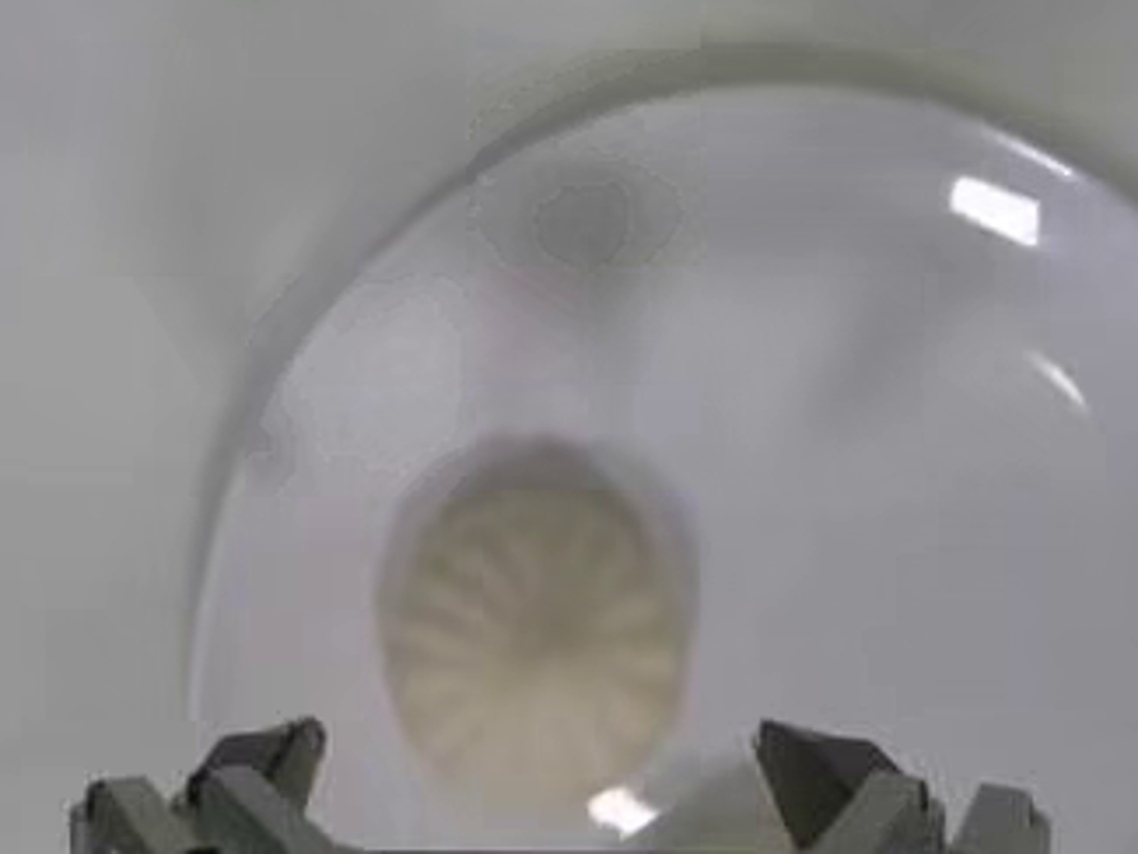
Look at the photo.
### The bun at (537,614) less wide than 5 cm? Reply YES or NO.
NO

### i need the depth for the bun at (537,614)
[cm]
27.3 cm

